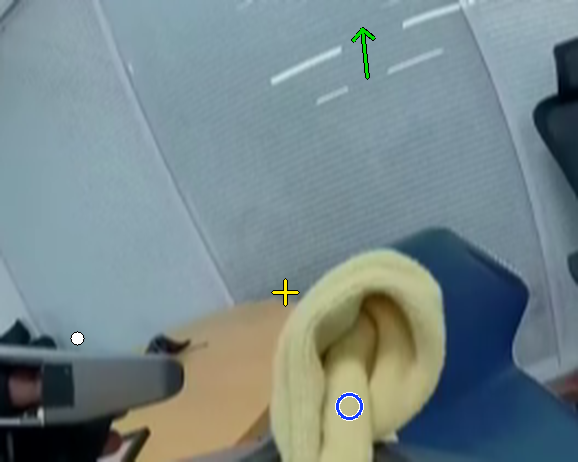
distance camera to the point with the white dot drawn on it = 135.9 centimetres.
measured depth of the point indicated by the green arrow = 90.6 centimetres.
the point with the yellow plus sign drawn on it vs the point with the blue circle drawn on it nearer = The point with the blue circle drawn on it.
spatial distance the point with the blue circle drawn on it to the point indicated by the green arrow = 106.8 centimetres.
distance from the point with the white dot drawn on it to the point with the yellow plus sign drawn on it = 102.6 centimetres.
